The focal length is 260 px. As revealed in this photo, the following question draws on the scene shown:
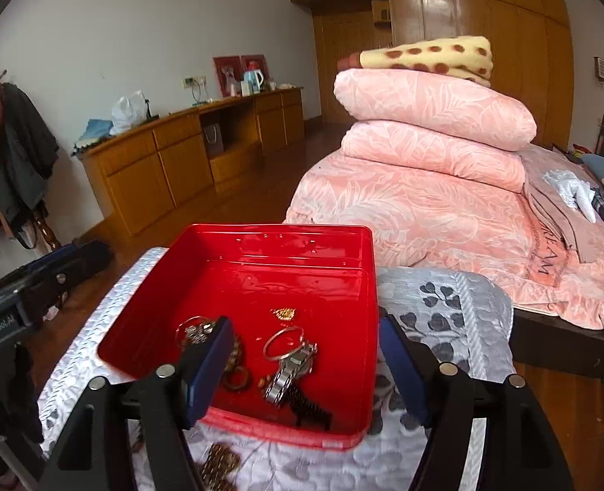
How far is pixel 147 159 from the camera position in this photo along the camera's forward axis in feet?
4.307

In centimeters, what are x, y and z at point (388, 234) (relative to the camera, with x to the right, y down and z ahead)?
(22.2, -3.0, 63.8)

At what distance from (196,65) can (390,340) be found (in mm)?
2573

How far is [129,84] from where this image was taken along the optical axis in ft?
4.350

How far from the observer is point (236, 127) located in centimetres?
211.4

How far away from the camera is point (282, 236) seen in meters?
0.327

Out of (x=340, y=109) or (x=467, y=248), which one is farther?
(x=340, y=109)

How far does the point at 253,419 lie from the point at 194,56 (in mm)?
2590

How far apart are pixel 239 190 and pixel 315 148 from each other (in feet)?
3.659

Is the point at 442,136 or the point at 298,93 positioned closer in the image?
the point at 442,136

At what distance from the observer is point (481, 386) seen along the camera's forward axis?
0.061 m

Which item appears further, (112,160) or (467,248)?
(112,160)

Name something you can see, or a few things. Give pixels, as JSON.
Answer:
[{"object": "silver bangle", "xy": [283, 343]}]

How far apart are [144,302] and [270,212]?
51.19 inches

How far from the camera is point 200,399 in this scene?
0.220 ft

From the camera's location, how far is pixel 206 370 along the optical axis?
7.6 cm

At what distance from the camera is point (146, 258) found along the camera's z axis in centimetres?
40.9

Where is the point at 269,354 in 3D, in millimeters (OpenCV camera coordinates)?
(-34, 111, 245)
